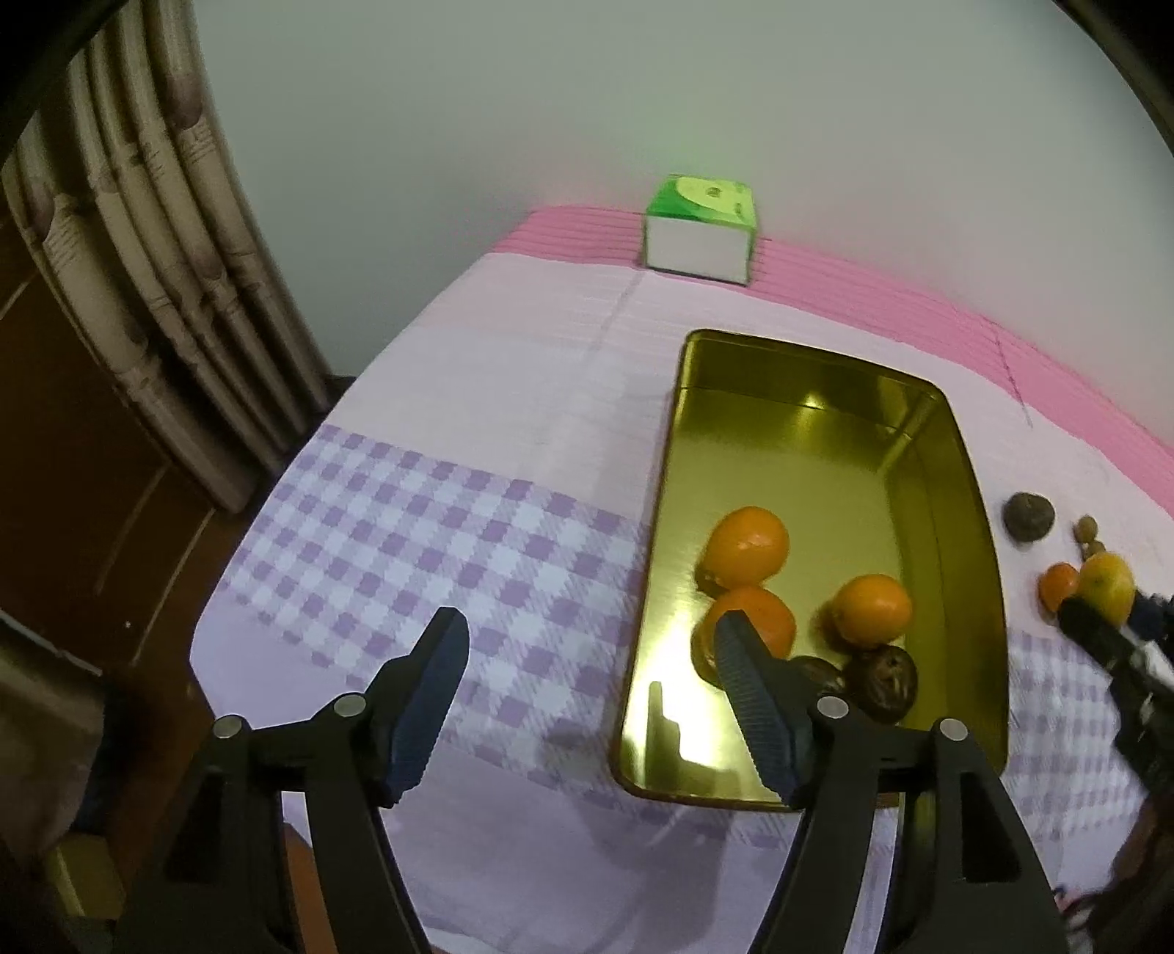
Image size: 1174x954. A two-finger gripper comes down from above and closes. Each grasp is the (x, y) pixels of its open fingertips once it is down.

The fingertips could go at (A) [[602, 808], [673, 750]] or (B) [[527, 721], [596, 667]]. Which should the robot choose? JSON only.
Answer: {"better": "A", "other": "finger_hits_object"}

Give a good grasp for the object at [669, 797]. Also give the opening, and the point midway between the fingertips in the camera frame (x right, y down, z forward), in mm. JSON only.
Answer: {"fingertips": [[589, 790], [662, 746]], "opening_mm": 33, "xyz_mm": [15, 105, 150]}

